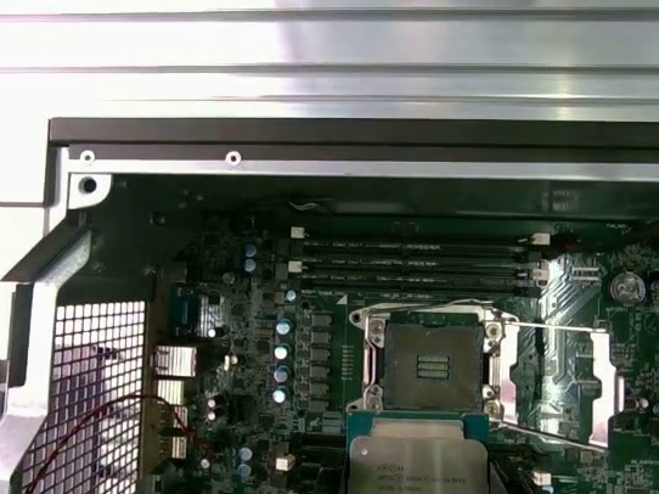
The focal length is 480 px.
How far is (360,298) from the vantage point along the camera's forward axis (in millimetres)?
294

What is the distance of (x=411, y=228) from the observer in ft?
0.963

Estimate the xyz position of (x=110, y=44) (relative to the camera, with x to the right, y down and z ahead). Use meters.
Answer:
(-0.154, -0.142, 0.346)

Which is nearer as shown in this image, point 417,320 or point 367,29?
point 417,320

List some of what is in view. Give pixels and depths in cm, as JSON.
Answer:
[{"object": "cpu", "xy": [416, 484], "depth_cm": 13.7}]

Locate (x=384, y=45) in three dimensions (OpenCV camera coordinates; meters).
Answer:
(0.037, -0.134, 0.321)

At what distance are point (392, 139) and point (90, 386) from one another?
178mm

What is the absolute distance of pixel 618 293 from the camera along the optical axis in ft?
0.895

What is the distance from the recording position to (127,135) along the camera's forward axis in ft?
0.529

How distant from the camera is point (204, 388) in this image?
0.300m

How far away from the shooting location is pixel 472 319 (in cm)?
28.4

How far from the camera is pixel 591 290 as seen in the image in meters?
0.280

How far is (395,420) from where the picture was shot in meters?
0.144

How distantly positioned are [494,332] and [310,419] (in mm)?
122

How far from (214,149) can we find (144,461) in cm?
19.9

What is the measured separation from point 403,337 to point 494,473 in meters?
0.160

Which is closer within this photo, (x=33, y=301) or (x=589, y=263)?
(x=33, y=301)

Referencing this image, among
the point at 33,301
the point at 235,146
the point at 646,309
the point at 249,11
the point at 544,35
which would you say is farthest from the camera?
the point at 249,11
